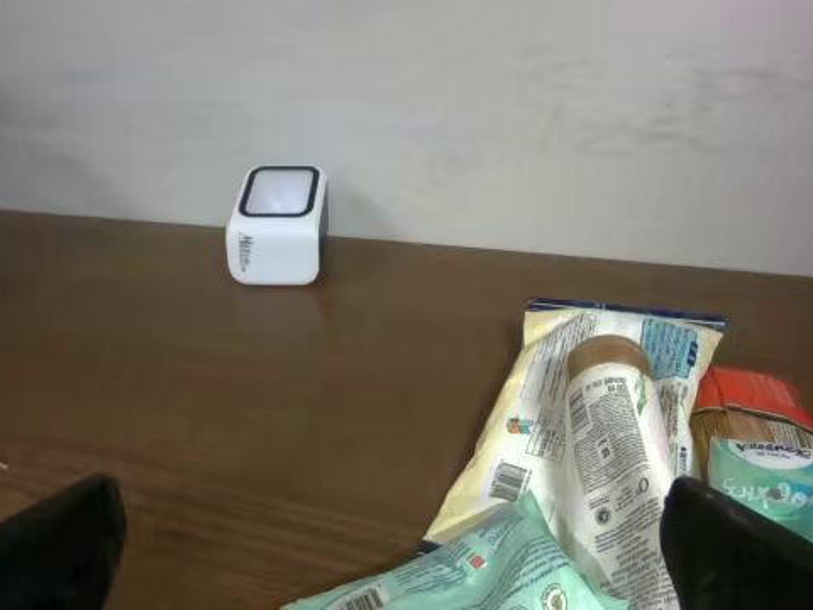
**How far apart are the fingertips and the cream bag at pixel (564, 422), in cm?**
22.7 cm.

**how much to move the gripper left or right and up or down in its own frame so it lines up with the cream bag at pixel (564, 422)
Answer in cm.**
Right by 9.4 cm / down by 11.2 cm.

